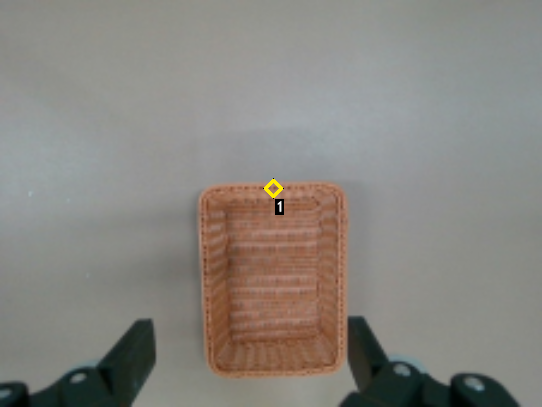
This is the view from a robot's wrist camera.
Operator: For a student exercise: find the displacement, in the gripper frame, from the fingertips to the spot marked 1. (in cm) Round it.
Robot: right: 1, up: 4, forward: 38
